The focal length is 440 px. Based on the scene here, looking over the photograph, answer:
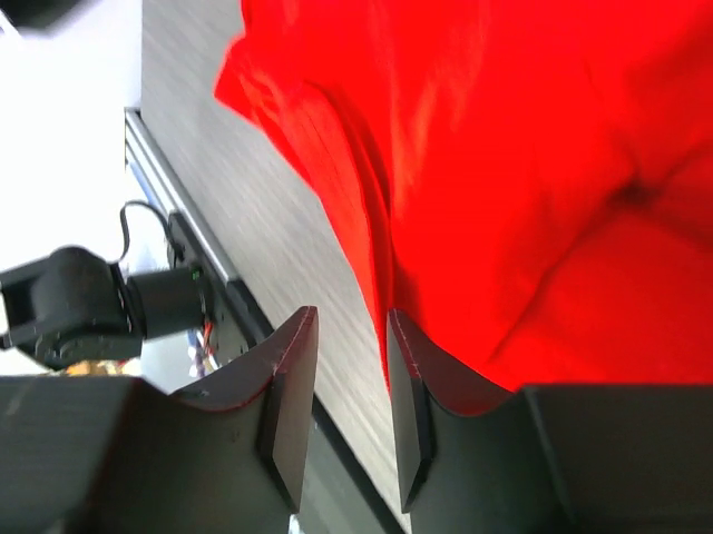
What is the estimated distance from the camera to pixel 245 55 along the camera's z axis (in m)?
0.26

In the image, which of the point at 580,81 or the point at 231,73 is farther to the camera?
the point at 231,73

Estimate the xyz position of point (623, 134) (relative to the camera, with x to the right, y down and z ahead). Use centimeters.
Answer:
(6.6, -3.3, 10.8)

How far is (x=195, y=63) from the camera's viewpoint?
0.36 metres

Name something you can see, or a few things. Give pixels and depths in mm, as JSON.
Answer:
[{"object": "red hem", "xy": [379, 211], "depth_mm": 187}]

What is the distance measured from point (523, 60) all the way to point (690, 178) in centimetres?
5.6

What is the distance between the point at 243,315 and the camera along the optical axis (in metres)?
0.36

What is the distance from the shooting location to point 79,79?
0.53 metres

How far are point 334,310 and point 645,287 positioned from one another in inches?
6.70

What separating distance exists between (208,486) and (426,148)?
5.31 inches

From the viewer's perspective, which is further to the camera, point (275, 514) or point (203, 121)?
point (203, 121)

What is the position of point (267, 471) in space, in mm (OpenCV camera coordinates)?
(-15, 34, 72)

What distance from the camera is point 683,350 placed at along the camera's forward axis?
11.7 cm

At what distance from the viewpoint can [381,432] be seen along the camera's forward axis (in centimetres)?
24.4

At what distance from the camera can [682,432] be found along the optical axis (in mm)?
33

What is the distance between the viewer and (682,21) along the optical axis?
0.10 m

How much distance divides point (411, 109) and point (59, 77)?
1.766ft

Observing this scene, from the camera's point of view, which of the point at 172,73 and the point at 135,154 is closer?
the point at 172,73
